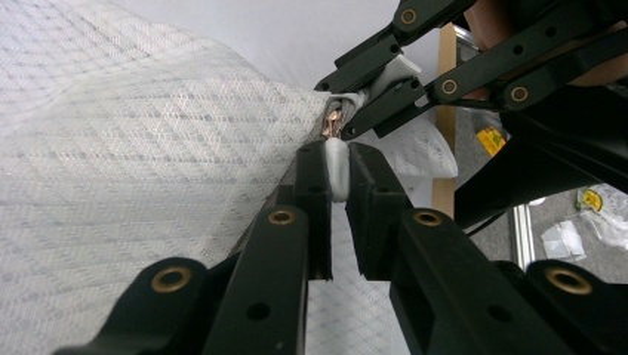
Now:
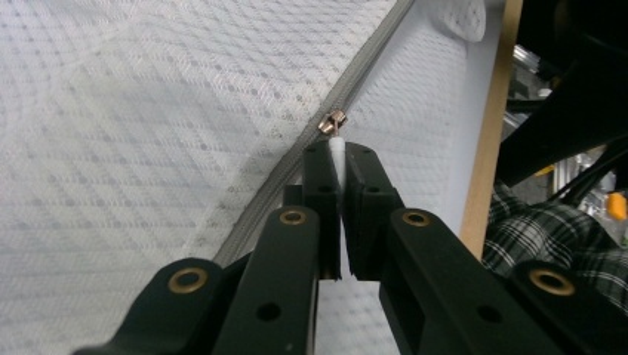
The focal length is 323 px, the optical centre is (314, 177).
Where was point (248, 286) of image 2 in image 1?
on the gripper
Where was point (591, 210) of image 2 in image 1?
hidden
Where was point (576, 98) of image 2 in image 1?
[529, 160]
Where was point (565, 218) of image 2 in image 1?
hidden
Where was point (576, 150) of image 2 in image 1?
[534, 198]
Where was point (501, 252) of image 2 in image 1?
out of view
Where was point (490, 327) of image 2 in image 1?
on the gripper
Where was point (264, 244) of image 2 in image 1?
on the gripper
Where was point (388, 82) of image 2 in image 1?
hidden
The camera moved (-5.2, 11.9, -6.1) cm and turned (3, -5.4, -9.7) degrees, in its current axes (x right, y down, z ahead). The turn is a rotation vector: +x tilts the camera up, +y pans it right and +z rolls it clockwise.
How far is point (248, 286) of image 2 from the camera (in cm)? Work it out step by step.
In image 1: it moves with the camera, so can't triangulate
Estimated depth: about 5.5 cm
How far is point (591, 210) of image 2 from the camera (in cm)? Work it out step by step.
In image 1: hidden, so can't triangulate
Estimated depth: about 121.8 cm
